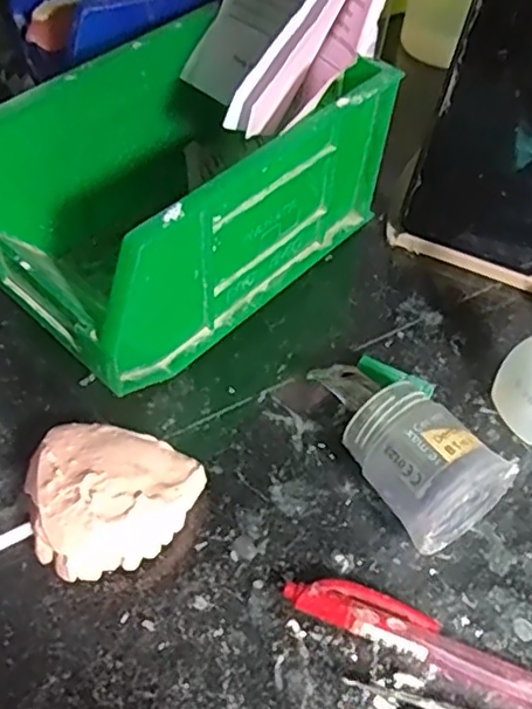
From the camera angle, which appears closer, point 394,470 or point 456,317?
point 394,470

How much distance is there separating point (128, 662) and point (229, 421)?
0.330 ft

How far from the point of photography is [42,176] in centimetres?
29.4

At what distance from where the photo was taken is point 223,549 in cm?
26.0

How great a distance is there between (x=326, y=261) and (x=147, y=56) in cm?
12.7

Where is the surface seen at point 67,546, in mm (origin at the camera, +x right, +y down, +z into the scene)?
(-68, 66, 236)

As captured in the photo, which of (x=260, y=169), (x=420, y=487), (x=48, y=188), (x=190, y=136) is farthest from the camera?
(x=190, y=136)

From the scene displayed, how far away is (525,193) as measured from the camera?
0.32 metres

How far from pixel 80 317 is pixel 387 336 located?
143mm

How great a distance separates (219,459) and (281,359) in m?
0.06

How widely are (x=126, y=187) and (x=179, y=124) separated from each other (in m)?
0.04

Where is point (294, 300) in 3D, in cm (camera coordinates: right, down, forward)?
(1.4, -2.7, 33.2)

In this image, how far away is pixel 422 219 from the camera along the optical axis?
0.34 m

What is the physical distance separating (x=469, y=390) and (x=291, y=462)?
8.8 cm

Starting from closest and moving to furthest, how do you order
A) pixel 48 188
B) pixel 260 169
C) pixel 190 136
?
pixel 260 169 < pixel 48 188 < pixel 190 136

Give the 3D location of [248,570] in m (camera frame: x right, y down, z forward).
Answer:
(-0.007, 0.080, 0.257)

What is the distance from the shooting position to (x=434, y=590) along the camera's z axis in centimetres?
25.5

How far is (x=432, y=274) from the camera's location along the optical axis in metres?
0.35

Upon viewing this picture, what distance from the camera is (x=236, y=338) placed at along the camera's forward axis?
31.4cm

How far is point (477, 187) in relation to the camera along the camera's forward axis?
0.32m

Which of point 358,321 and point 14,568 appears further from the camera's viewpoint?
point 358,321

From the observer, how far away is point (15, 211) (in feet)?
0.96

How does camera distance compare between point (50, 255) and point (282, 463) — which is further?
point (50, 255)
